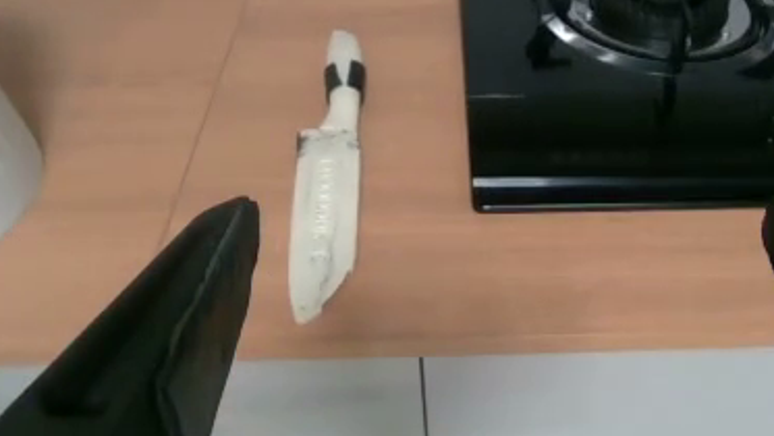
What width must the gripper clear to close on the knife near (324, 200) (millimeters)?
38 millimeters
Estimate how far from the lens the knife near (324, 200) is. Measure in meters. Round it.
0.39 meters
